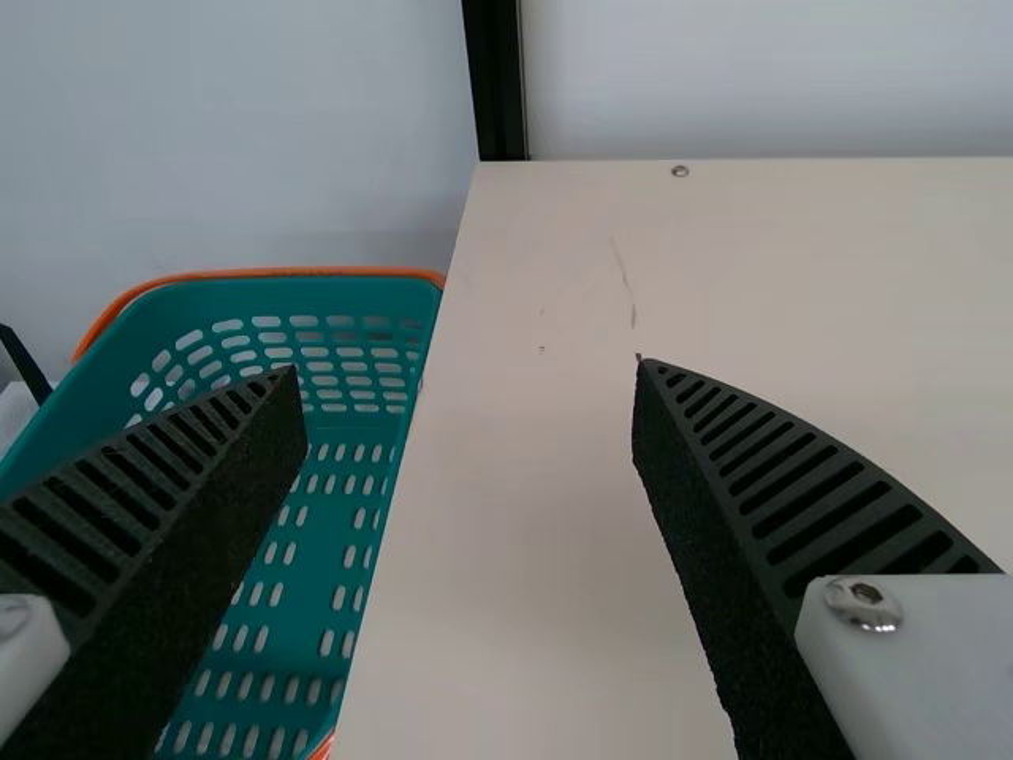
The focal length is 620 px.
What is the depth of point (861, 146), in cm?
53.0
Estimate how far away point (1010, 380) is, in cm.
34.1
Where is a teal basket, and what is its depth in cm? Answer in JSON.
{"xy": [261, 697], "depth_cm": 46.5}
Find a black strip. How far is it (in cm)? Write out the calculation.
Location: (500, 87)
Endpoints: (472, 81), (521, 78)
Size in pixels = √((521 - 472)² + (81 - 78)²) = 49 px
Physical size ≈ 3.8 cm
Depth = focal length × physical size / size in pixels = 620 × 3.8 / 49 = 48.1 cm
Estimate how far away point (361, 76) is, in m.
0.53
